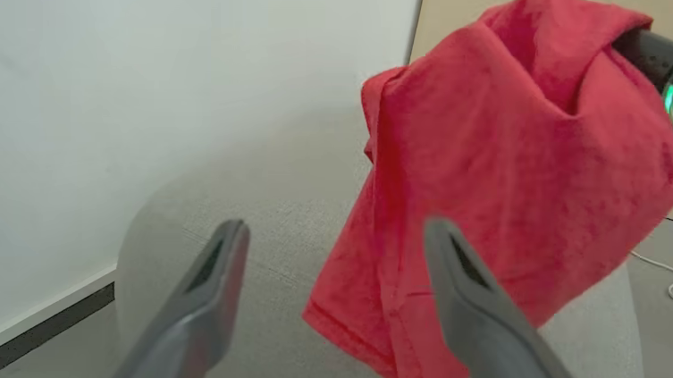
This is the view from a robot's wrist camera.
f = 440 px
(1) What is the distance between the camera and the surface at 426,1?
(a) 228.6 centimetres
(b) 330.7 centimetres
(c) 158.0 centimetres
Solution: (c)
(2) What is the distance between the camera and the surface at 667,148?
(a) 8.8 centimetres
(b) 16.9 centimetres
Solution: (b)
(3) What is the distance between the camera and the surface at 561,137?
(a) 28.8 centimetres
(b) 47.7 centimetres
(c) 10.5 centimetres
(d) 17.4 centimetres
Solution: (d)
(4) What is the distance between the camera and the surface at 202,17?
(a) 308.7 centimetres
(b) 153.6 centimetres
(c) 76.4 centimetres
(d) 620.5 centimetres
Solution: (c)
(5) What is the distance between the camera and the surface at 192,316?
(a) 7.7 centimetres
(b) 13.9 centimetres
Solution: (a)
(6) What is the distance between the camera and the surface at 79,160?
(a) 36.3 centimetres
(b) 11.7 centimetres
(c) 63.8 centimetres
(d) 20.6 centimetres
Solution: (c)
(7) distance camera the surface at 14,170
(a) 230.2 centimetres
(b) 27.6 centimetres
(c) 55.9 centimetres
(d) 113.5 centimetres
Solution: (c)
